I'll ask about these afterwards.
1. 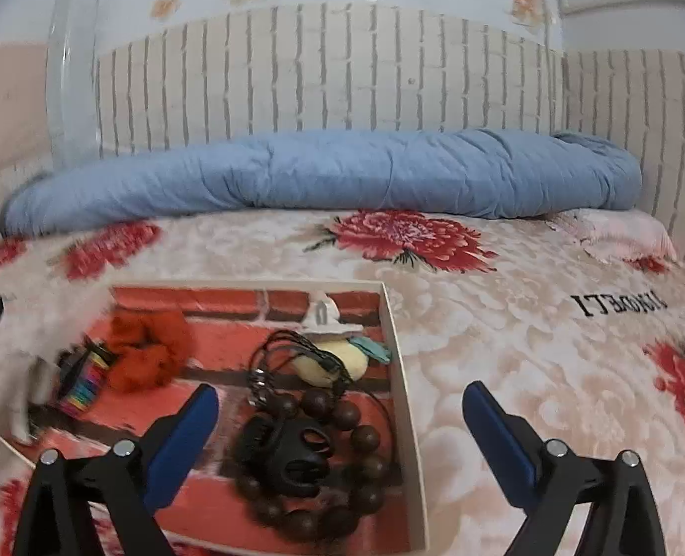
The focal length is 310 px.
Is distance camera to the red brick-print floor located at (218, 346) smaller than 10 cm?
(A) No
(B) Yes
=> (A)
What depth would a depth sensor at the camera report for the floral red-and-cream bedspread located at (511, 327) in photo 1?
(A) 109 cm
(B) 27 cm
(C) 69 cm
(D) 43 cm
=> (B)
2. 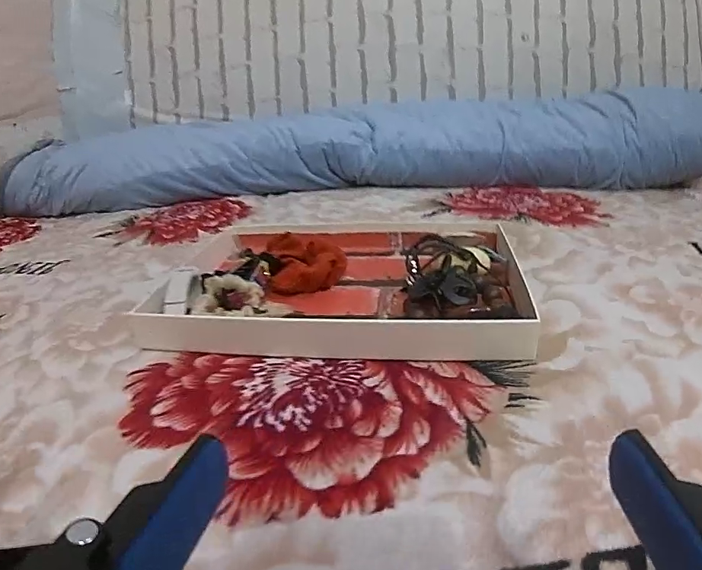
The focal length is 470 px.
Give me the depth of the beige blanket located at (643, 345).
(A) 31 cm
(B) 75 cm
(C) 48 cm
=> (A)
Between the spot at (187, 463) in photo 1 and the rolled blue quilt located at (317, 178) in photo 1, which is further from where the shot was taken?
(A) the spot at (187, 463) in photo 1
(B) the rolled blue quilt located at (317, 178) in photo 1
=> (B)
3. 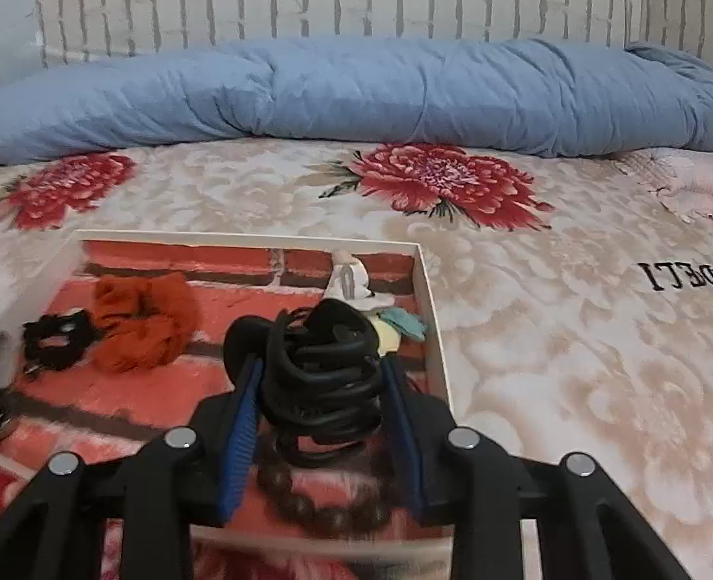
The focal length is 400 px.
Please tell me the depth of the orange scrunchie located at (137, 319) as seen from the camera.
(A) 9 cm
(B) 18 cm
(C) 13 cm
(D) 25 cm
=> (D)
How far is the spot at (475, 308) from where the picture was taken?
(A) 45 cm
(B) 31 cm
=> (B)
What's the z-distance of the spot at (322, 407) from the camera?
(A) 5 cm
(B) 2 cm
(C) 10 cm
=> (C)
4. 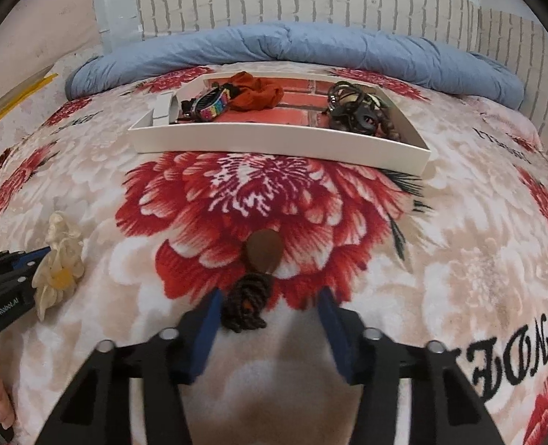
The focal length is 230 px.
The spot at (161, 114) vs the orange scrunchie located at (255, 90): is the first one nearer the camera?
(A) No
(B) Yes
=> (B)
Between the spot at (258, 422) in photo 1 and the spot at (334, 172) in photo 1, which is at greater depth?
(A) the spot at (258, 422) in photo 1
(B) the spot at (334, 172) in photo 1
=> (B)
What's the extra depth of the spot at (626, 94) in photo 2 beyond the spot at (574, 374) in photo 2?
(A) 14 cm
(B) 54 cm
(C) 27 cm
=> (B)
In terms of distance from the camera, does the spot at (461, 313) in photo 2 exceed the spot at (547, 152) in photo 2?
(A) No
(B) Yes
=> (A)
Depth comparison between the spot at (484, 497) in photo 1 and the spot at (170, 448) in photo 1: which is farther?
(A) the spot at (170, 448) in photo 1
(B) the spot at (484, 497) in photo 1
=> (B)
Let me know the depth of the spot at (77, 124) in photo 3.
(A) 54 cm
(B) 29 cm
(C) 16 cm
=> (A)
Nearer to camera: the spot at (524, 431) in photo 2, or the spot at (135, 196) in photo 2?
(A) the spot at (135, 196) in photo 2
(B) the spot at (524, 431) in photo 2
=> (B)
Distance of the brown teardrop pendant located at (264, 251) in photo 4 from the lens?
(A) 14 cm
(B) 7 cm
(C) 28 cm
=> (A)
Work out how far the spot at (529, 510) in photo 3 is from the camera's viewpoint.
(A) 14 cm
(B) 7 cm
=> (B)
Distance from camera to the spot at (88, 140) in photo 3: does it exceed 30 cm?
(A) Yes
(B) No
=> (A)
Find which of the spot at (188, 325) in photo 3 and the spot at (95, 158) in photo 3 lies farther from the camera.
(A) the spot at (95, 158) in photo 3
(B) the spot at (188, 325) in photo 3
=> (A)
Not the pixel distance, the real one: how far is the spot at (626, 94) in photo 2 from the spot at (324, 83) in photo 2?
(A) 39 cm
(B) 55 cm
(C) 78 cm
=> (C)
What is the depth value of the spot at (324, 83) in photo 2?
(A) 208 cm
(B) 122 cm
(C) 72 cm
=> (B)
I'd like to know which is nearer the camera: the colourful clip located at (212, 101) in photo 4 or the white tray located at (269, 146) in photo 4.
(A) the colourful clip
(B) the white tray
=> (B)
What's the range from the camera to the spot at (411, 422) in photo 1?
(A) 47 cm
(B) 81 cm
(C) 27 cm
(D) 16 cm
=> (D)
